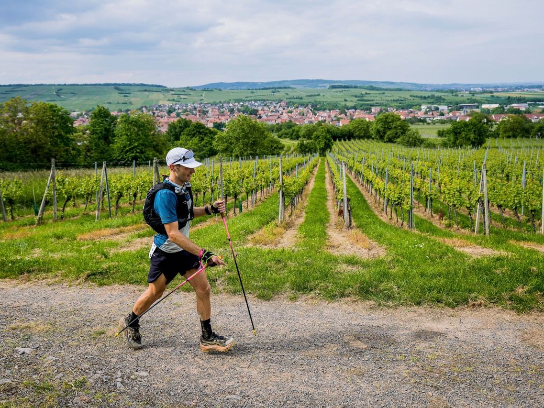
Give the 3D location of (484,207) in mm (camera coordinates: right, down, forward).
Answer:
(6388, 102, 11624)

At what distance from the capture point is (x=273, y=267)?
7413 millimetres

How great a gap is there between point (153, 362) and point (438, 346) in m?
3.33

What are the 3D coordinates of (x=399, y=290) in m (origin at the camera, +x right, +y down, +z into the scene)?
(2.07, 1.40, 6.25)

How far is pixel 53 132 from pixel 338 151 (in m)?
52.5

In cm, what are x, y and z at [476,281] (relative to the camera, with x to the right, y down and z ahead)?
(339, 128, 640)

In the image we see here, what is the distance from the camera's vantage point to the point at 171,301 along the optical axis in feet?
19.8

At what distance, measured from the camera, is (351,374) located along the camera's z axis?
157 inches

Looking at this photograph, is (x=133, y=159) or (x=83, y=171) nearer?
(x=83, y=171)

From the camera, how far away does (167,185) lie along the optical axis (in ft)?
13.7

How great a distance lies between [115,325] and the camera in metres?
5.16

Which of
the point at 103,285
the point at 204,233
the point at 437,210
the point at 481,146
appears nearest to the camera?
the point at 103,285

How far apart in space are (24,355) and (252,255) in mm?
4564

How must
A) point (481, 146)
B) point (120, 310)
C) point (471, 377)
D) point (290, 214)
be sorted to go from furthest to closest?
point (481, 146) > point (290, 214) > point (120, 310) > point (471, 377)

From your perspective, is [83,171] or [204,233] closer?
[204,233]

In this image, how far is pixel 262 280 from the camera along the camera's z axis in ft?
22.3

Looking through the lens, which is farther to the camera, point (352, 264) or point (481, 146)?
point (481, 146)

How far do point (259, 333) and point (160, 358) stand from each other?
4.27ft

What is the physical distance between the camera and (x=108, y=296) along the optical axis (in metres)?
6.27

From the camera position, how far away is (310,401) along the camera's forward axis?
3536 mm

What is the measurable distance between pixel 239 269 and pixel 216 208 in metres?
2.82

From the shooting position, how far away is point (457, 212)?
56.8 ft

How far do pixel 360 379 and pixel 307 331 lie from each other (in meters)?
1.20
